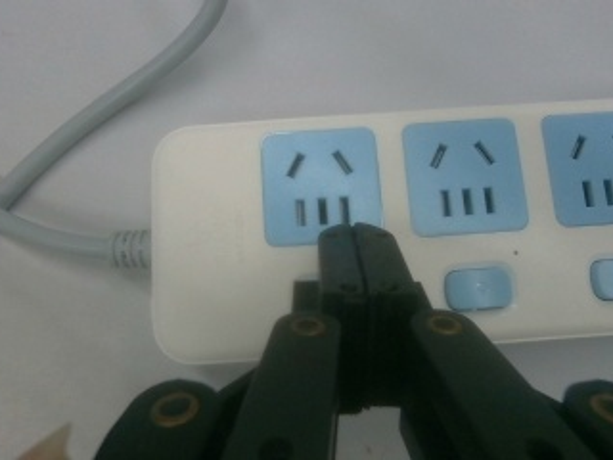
Query: What's the camera depth reading for the spot at pixel [288, 106]?
Result: 16 centimetres.
Query: Could you work out the distance between the spot at pixel [232, 46] and the spot at pixel [385, 386]?
Result: 14 centimetres.
Query: the depth at the spot at pixel [232, 46]?
Result: 16 centimetres.
Query: What depth would a depth sensor at the camera report for the spot at pixel [18, 355]?
Result: 14 centimetres.
Query: Find how much deeper the spot at pixel [368, 92] is than the spot at pixel [372, 204] in this image.
Result: 4 centimetres.
Query: What's the depth of the spot at pixel [566, 227] in this frame?
Result: 12 centimetres.
Query: what's the real distance the spot at pixel [288, 106] to the spot at pixel [368, 92]
Result: 3 centimetres.
Query: What's the range from the camera to the spot at pixel [385, 386]?
Result: 8 centimetres.
